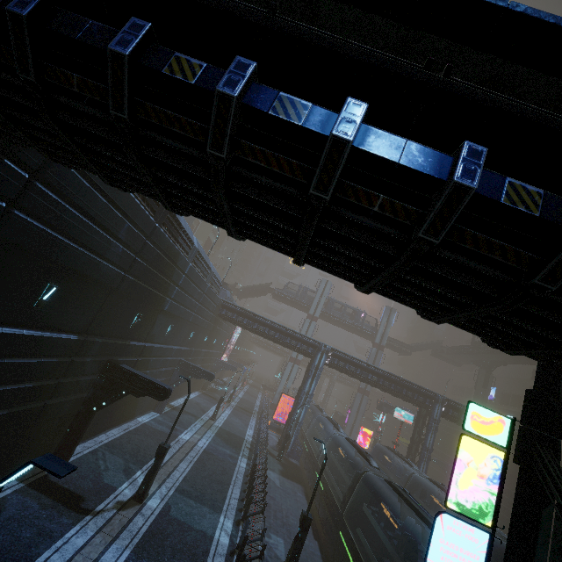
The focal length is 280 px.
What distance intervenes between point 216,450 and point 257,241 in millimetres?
23057

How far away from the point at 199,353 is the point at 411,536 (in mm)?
25719

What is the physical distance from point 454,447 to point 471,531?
50876mm

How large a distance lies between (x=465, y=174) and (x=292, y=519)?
2173 cm

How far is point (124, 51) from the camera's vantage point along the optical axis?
3.11 m

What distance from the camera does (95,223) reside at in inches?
406

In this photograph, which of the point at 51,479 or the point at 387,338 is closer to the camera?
the point at 51,479

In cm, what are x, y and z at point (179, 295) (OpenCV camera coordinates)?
(-718, 103, 1991)

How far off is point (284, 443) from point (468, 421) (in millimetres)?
25765

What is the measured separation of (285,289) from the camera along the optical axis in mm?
58656

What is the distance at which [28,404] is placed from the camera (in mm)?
10695

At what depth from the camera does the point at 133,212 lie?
11.7 metres

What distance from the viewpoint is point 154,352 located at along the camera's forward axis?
19.7 meters

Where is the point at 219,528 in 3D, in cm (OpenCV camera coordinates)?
(-299, 1211, 1377)

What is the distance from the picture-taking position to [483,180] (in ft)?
9.84

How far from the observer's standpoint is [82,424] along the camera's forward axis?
13.8m

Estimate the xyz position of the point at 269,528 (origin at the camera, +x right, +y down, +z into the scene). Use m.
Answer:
(-0.66, 13.68, 15.55)

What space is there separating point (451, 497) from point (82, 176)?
1232 centimetres

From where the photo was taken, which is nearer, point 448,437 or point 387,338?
point 448,437

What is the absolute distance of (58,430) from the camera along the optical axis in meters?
13.3

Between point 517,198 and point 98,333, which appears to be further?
point 98,333

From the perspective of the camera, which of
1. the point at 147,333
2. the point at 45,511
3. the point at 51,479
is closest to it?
the point at 45,511

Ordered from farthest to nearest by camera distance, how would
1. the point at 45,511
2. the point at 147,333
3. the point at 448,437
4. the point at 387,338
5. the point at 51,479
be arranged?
1. the point at 387,338
2. the point at 448,437
3. the point at 147,333
4. the point at 51,479
5. the point at 45,511
